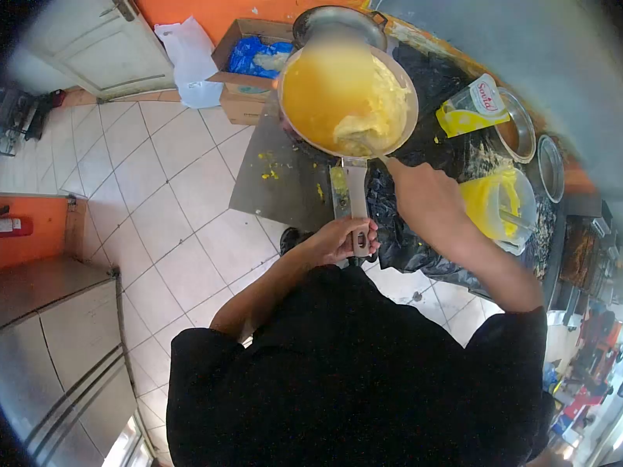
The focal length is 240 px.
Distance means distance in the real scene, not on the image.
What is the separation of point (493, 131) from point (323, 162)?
27.46 inches

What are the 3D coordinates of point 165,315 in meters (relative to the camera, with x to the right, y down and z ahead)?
(-1.022, 0.550, 1.368)

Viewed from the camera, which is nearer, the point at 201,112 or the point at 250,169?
the point at 250,169

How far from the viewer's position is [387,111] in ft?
1.487

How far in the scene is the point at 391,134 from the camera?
0.455 m

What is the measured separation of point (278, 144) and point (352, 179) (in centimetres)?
28.3

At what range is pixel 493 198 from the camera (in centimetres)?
49.1

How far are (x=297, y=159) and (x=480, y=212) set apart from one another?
518 mm

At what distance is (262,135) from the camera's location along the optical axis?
0.613m

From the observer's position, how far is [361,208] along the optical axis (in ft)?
1.476

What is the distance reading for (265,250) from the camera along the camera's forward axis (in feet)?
4.645

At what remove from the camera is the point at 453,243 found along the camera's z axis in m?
0.236

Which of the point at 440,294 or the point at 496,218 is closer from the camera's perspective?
the point at 496,218

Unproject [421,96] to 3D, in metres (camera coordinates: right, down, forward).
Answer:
(0.359, -0.464, 0.644)

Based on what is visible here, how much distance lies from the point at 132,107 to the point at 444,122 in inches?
68.32

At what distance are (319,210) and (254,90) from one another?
0.731 metres

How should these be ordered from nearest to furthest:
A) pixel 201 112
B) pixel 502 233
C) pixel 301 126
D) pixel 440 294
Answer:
pixel 301 126
pixel 502 233
pixel 201 112
pixel 440 294

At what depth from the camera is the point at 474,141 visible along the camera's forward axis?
675 millimetres

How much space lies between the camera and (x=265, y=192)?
64.1 centimetres

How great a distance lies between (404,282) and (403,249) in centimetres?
100.7

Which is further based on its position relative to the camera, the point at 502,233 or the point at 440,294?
the point at 440,294

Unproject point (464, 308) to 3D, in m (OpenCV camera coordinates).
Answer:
(1.192, 0.586, 1.534)

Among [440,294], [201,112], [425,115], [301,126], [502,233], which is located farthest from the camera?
[440,294]
